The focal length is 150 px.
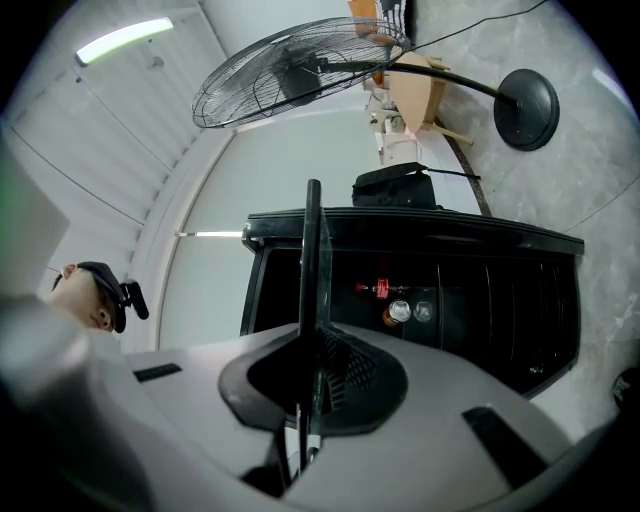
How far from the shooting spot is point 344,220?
0.760ft

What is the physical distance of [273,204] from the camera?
1.145 meters

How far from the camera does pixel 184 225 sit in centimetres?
133.8

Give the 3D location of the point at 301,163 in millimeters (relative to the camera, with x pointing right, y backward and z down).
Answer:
(-172, -1250, -821)

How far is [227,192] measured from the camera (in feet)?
4.383

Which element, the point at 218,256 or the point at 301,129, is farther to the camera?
the point at 301,129

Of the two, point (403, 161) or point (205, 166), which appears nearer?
point (403, 161)

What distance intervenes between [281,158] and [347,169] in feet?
2.292

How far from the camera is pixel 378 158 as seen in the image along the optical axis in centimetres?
109.3

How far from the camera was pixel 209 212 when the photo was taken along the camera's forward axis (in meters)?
1.301

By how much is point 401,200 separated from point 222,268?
130.3 centimetres

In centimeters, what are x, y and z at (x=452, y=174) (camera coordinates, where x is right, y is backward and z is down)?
(79.4, -67.0, -47.5)

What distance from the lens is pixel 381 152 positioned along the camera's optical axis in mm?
1072

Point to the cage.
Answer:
(291,71)

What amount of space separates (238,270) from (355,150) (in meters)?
1.395

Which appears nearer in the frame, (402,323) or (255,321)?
(255,321)

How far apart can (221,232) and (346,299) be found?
123.1 cm

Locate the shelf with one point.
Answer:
[410, 272]

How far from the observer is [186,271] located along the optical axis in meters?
1.133
